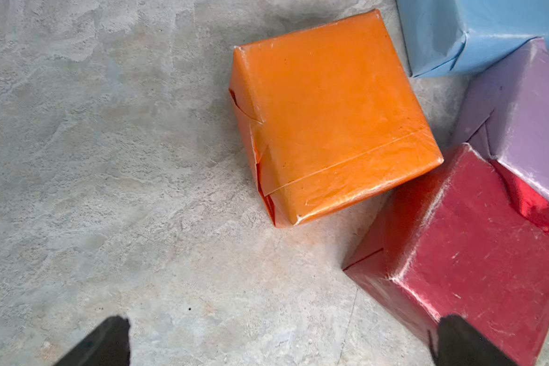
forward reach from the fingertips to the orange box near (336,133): 0.152 m
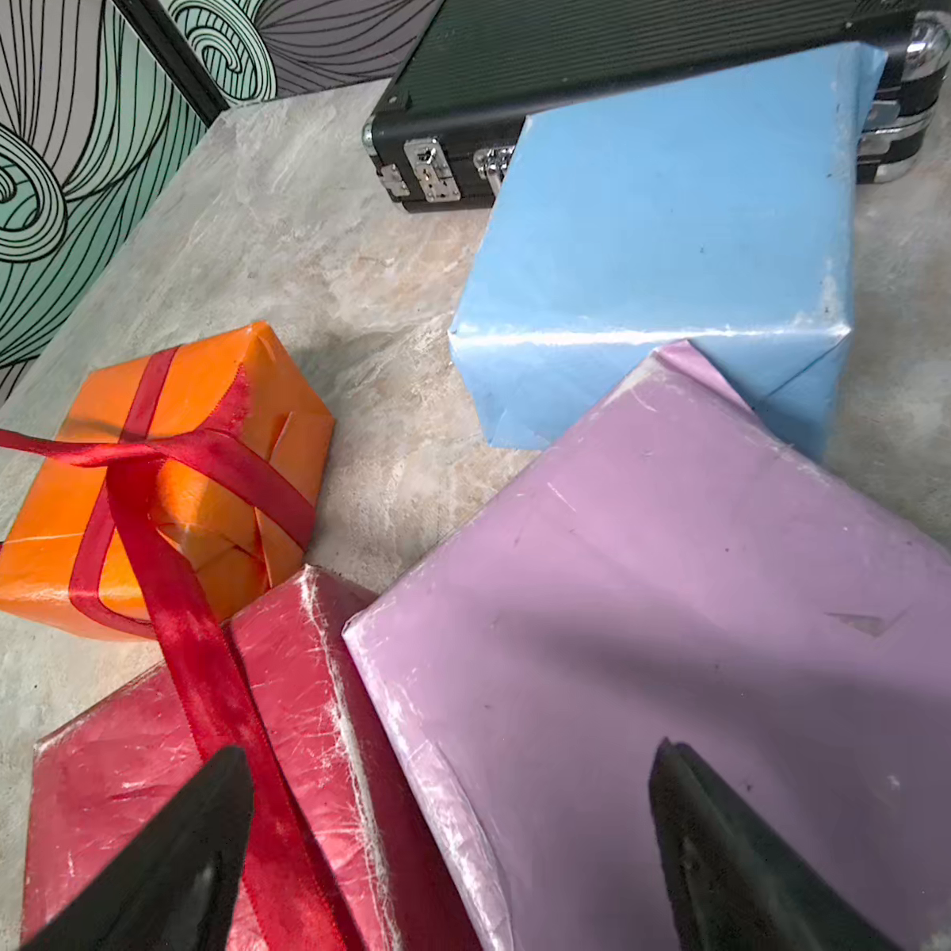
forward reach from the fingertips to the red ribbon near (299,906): 0.015 m
